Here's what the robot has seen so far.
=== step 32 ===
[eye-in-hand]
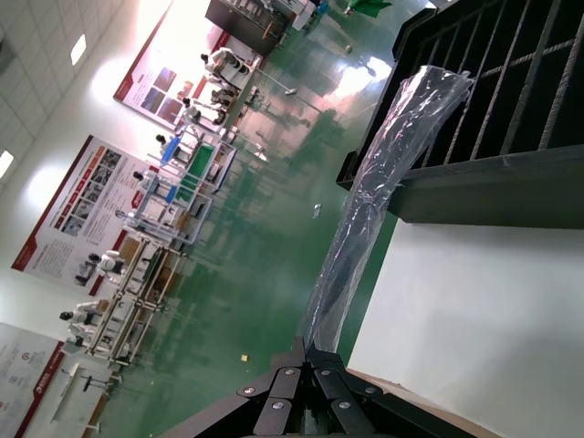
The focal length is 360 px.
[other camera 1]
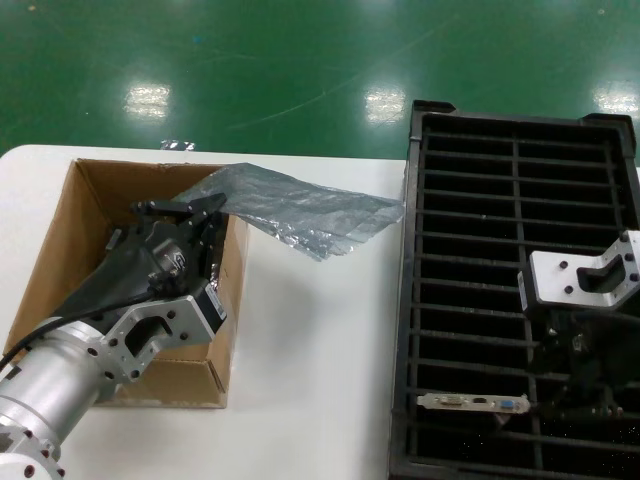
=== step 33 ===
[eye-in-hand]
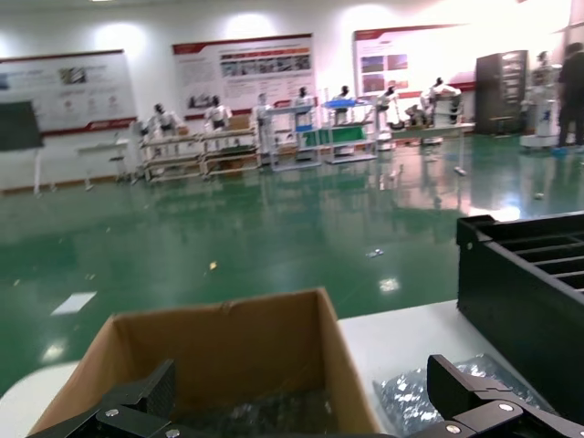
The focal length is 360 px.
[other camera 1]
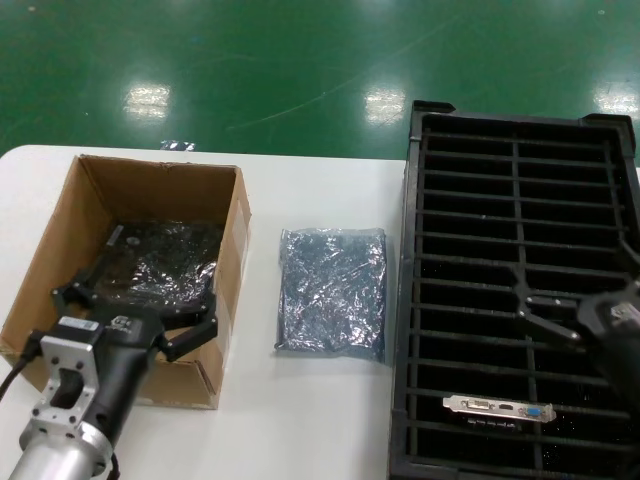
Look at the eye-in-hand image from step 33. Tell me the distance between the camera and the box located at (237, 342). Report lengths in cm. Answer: 42
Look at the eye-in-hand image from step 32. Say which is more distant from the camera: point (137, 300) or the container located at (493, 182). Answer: point (137, 300)
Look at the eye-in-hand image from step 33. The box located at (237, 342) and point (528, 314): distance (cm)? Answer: 35
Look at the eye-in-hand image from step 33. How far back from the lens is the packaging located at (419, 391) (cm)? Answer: 45
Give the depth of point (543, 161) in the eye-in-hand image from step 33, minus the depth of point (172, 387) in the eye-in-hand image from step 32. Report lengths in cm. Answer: 97
